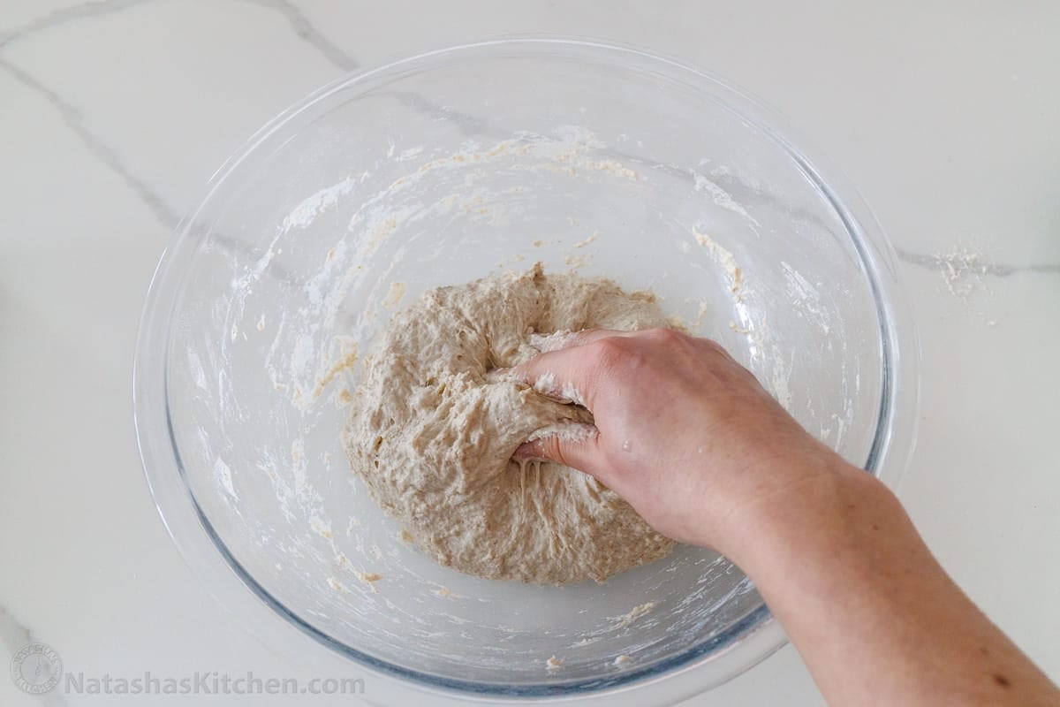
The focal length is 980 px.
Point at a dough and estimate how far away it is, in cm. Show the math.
Position in the image: (479, 429)
Edge pixels: (450, 290), (536, 582)
Size in the image = sqrt((536 - 450)^2 + (582 - 290)^2) = 304 px
Real size ≈ 12.0 cm
Depth = focal length * real size / size in the image = 980 * 12.0 / 304 = 38.7 cm
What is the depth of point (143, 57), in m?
0.492
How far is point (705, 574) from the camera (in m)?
0.384
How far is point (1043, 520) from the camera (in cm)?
41.4
